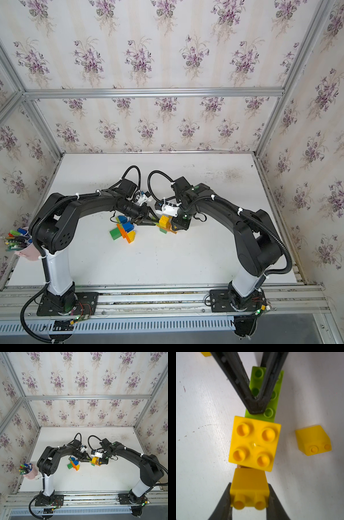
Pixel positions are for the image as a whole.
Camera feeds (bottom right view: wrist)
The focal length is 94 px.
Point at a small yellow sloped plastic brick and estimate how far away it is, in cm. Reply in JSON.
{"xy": [249, 478], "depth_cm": 8.4}
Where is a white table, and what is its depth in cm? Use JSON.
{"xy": [186, 424], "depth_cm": 17.3}
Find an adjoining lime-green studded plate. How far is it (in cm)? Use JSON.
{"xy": [275, 400], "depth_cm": 8.4}
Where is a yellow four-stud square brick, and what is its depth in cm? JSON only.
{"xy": [254, 442], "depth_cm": 7.0}
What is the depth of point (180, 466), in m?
0.186
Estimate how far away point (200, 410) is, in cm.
16.7
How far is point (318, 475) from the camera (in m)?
0.157
